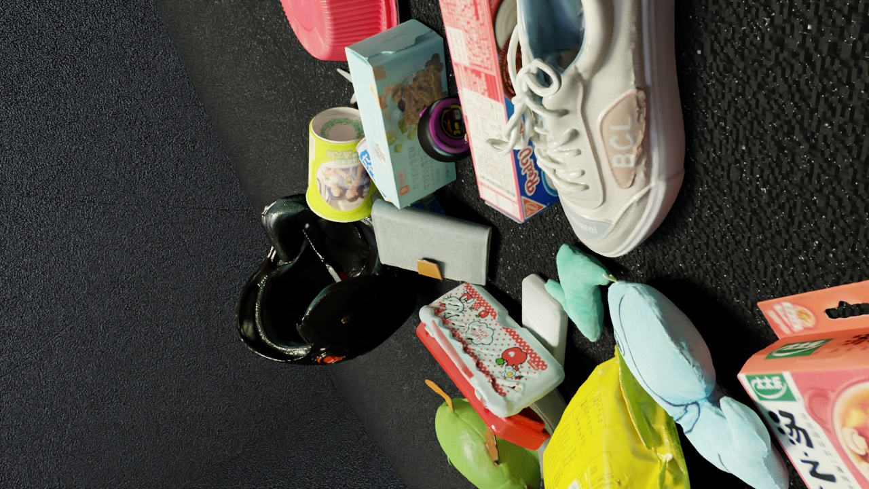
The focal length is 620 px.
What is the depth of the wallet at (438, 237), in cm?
69.0
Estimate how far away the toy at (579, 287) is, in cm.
53.0
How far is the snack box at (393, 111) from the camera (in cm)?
60.6
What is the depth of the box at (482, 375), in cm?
66.1
